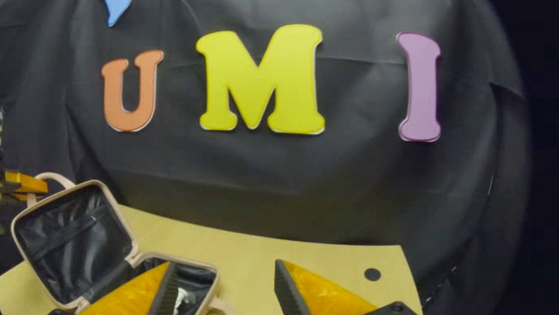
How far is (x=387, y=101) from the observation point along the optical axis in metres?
0.665

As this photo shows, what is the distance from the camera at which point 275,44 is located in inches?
27.17

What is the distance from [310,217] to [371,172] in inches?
9.67

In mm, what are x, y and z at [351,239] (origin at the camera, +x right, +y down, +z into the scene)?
(242, 289, 800)

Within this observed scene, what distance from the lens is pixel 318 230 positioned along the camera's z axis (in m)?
0.814

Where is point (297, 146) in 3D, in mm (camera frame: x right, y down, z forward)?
(52, -38, 758)

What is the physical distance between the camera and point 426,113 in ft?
2.116

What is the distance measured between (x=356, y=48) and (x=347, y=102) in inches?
6.82

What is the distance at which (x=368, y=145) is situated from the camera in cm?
70.7

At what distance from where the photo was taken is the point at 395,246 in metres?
0.778

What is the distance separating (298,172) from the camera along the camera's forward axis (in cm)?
77.3

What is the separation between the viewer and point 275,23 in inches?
26.44

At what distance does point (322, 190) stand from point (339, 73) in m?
0.376

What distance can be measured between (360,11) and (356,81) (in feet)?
0.768

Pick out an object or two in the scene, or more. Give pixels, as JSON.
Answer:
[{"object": "white pump bottle", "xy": [179, 298]}, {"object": "small pink hard-shell suitcase", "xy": [77, 242]}]
